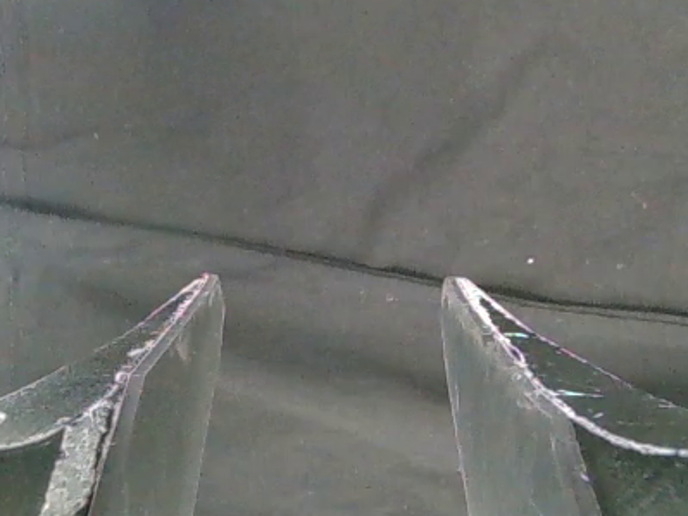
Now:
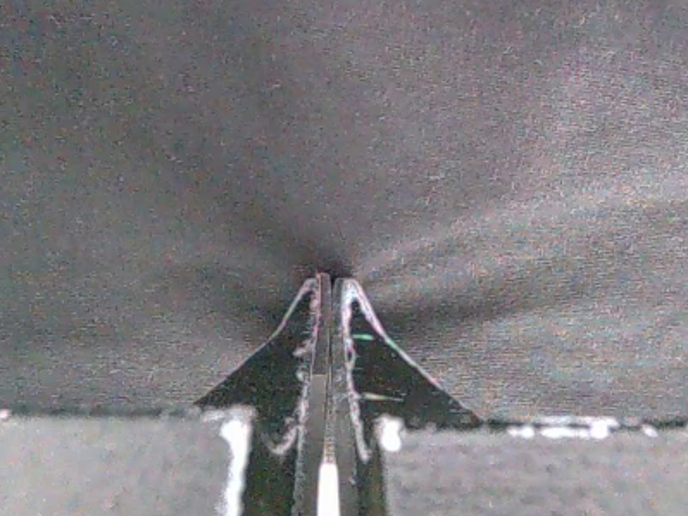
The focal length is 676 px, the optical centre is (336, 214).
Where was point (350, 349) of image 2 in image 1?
on the gripper
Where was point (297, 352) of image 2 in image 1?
on the gripper
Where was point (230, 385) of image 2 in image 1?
on the gripper
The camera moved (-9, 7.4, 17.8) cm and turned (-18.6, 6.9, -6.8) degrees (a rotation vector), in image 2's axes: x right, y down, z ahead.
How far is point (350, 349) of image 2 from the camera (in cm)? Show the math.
Same point in image 1: it moves with the camera, so can't triangulate
Depth by eye ~ 10.2 cm
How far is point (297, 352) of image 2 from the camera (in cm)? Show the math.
Same point in image 1: it moves with the camera, so can't triangulate
Depth by eye ~ 10.1 cm
